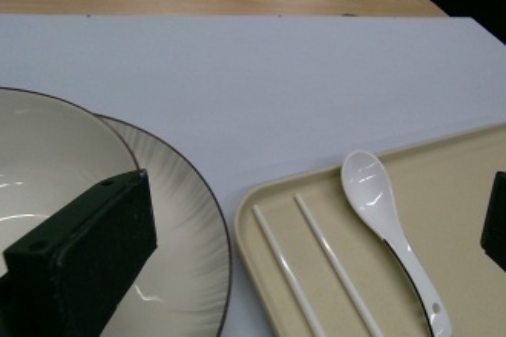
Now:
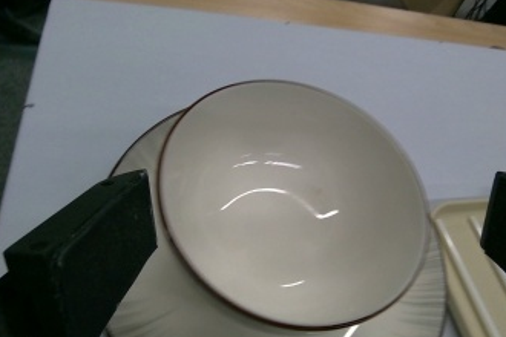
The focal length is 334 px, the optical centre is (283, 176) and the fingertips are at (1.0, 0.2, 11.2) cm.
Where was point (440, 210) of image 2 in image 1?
[253, 195]
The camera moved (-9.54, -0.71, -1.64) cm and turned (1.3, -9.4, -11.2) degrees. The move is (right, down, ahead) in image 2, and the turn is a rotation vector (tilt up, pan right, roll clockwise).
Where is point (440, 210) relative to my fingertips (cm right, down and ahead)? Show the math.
Same point in image 1: (253, 195)
Lens distortion: small
With the camera's turn undone = (253, 195) rotated by (-1.3, 9.4, 11.2) degrees = (304, 202)
Shift in x = 304 - 440 = -136 px
Pixels from centre = 304 - 283 = 21 px
Depth = (focal length * move right - pixels from centre * move ahead) / shift = (334 * (-9.54) - 21 * (-1.64)) / (-136) = (-3186.36 - (-34.44)) / (-136) = -3151.92 / (-136) = 23.2 cm
Right of the camera = (x - centre x) * depth / focal length = (440 - 283) * 23.2 / 334 = 10.9 cm
Down from the camera = (y - centre y) * depth / focal length = (210 - 176) * 23.2 / 334 = 2.4 cm
From the fingertips = (right, down, depth) - fingertips = (10.9, 2.4, 23.2) - (1.0, 0.2, 11.2) = (9.9, 2.2, 12.0) cm
If I closed now, would that point be between the fingertips? no
